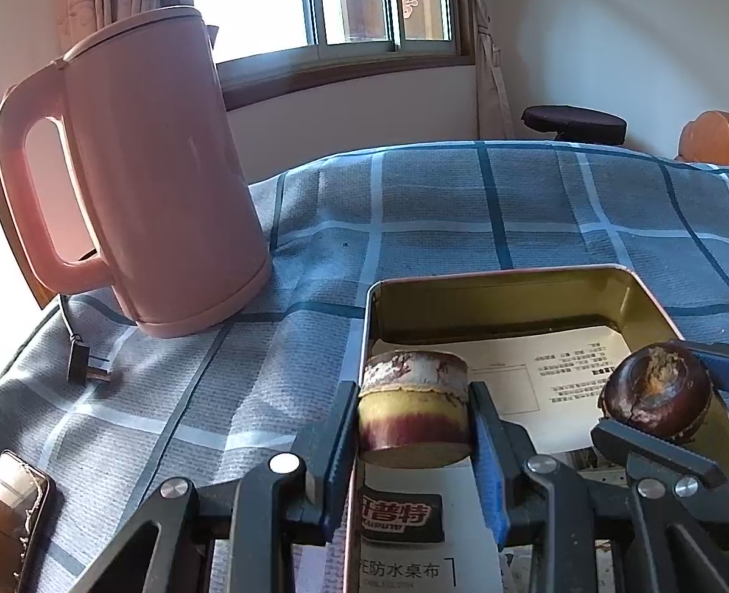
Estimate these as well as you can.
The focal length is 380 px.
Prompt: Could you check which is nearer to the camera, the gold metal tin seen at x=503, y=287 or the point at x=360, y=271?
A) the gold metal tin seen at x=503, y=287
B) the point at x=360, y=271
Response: A

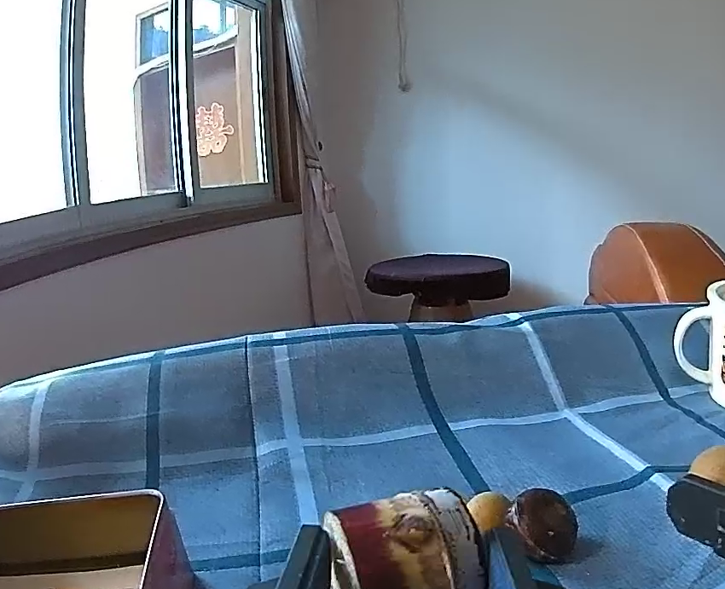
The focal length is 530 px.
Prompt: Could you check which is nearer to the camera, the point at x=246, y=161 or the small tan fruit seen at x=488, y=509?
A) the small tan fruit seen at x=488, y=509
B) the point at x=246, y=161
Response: A

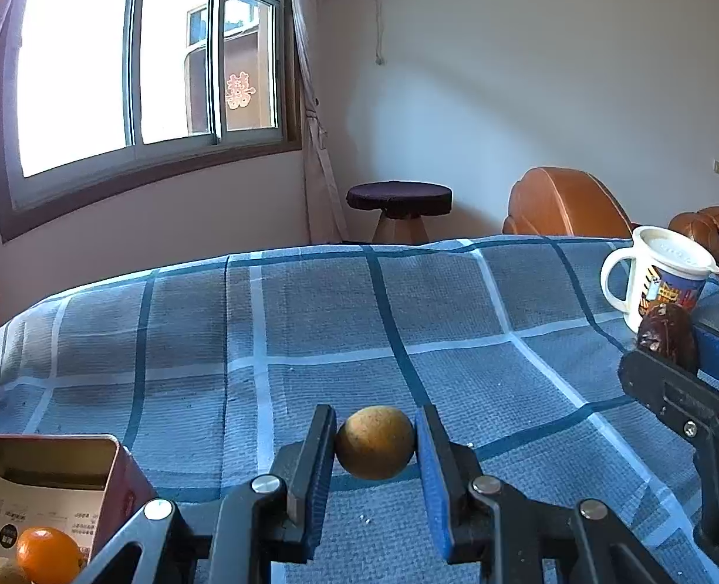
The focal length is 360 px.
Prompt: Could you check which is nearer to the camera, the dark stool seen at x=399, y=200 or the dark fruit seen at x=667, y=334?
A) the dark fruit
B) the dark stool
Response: A

